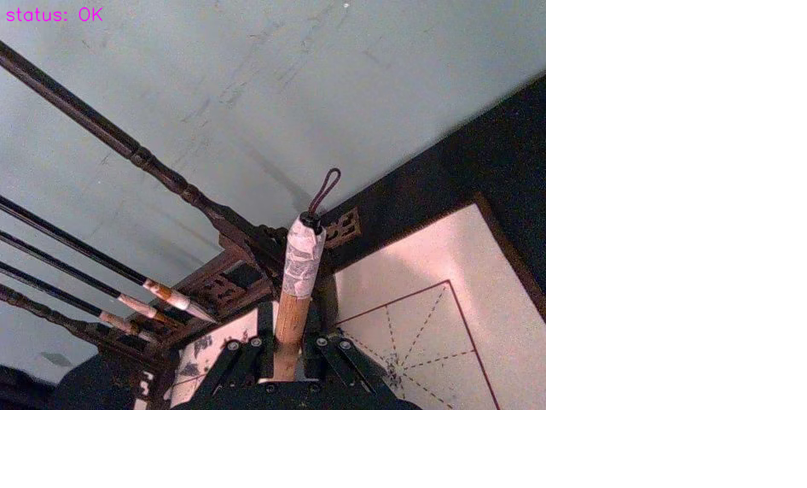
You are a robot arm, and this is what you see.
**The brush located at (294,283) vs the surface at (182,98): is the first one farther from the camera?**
no

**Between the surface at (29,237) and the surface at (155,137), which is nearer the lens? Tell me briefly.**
That would be the surface at (155,137).

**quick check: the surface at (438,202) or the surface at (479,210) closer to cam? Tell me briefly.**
The surface at (479,210) is the nearer one.

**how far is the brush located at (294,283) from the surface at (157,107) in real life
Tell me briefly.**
Best guess: 257 mm.

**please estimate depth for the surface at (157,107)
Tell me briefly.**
327 mm, roughly.

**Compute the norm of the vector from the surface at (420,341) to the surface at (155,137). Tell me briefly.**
Roughly 302 mm.

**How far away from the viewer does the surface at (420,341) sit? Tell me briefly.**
It's roughly 225 mm from the lens.

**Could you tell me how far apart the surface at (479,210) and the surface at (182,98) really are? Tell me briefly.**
Roughly 270 mm in a straight line.

